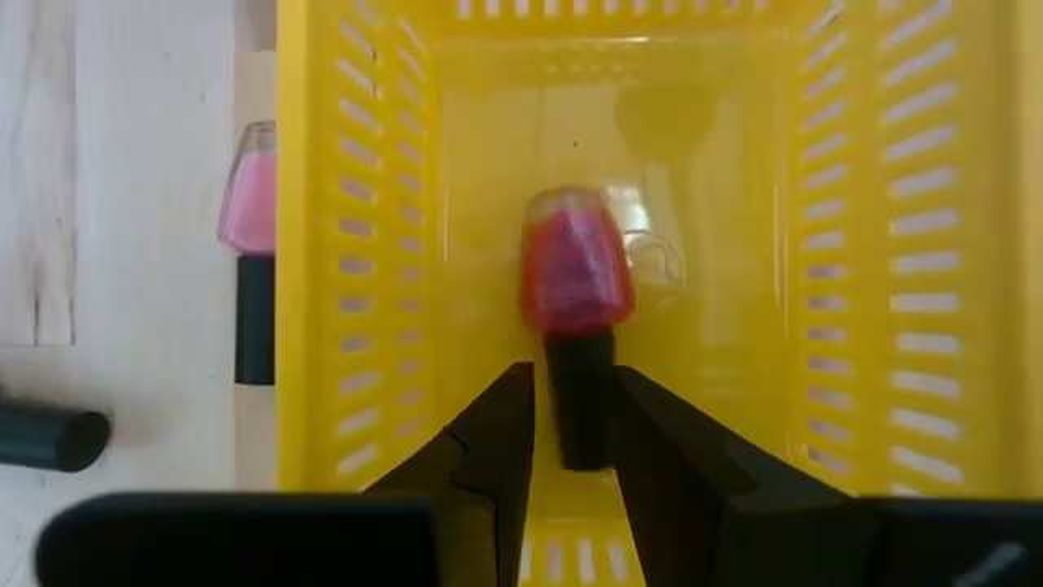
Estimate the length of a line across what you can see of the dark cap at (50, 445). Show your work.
Real span ~ 1.5 cm
Opposite edges: (47, 468), (56, 407)
Span in the image = sqrt((56 - 47)**2 + (468 - 407)**2) = 62 px
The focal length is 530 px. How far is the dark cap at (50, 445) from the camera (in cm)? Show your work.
Depth = focal length * real span / span in the image = 530 * 1.5 / 62 = 12.8 cm
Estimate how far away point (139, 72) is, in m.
0.141
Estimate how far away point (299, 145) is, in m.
0.081
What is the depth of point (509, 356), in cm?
13.3
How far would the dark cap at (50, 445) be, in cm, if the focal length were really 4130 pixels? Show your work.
Depth = focal length * real span / span in the image = 4130 * 1.5 / 62 = 99.9 cm
